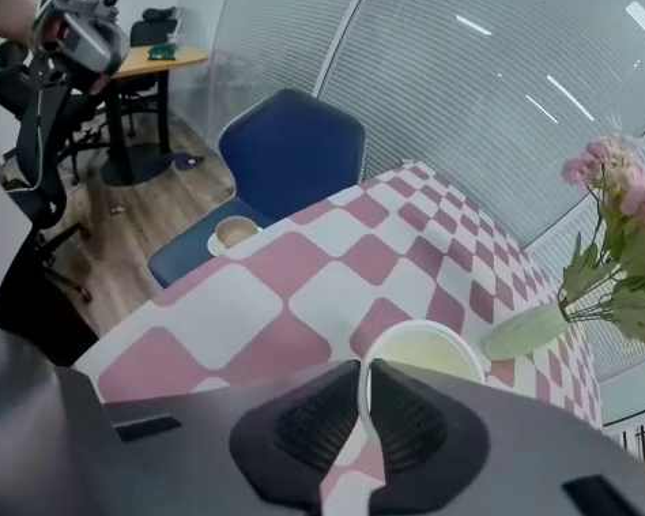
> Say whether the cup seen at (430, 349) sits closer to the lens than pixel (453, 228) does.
yes
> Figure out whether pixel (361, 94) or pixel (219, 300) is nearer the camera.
In the depth comparison of pixel (219, 300) and pixel (361, 94), the closer one is pixel (219, 300).
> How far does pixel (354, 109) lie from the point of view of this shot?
In this image, the depth of pixel (354, 109) is roughly 76.3 centimetres.
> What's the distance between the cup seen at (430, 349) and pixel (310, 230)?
The distance from the cup seen at (430, 349) to pixel (310, 230) is 21.1 centimetres.
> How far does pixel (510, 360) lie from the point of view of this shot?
Measured from the camera, pixel (510, 360) is 23.6 centimetres away.
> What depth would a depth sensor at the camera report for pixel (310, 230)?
Along the camera's viewing axis, pixel (310, 230) is 28.3 centimetres out.
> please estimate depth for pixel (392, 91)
The range from the camera to pixel (392, 91) is 63.4 centimetres.
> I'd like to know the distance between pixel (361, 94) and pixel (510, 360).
The real-world distance between pixel (361, 94) and pixel (510, 360) is approximately 98.5 centimetres.
